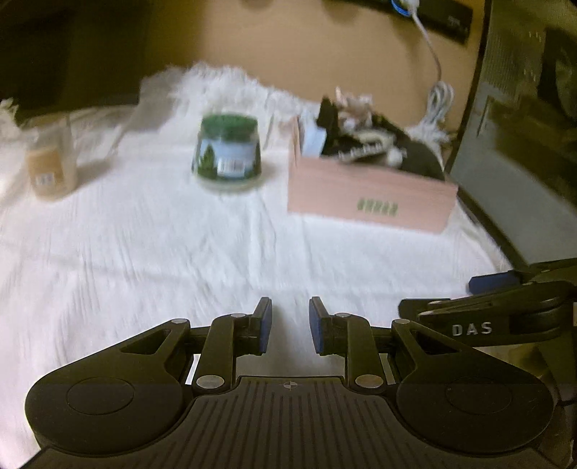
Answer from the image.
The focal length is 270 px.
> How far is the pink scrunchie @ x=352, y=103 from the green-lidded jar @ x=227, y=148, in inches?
Roughly 6.9 in in a straight line.
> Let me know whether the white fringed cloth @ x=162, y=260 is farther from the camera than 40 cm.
no
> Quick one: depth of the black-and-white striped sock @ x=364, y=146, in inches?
Around 10.0 in.
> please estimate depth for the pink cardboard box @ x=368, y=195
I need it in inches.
About 10.6 in from the camera.
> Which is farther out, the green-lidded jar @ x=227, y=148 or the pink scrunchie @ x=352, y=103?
The pink scrunchie is the more distant one.
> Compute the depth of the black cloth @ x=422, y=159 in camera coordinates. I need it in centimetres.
Maybe 29.3 cm.
